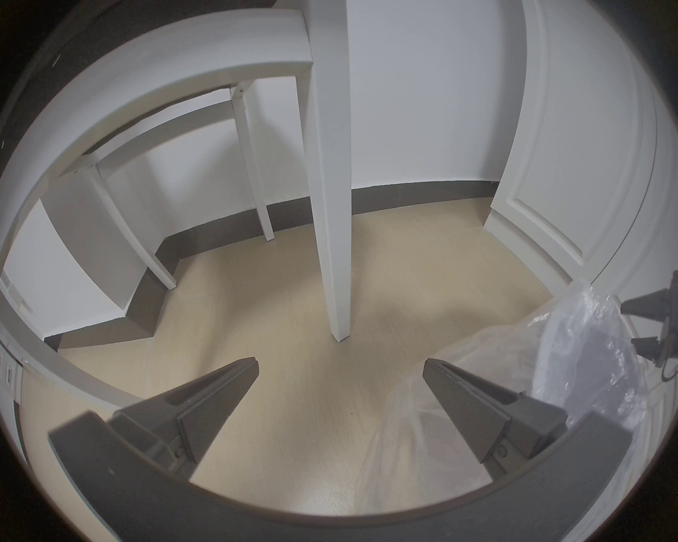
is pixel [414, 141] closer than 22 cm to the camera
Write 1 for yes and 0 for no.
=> 0
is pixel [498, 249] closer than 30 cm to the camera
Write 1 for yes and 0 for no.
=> 0
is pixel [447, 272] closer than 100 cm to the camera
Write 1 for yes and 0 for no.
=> 1
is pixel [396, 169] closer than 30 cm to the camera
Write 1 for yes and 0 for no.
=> 0
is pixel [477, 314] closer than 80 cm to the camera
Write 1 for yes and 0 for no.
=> 1
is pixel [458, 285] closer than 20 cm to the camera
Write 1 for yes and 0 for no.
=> 0
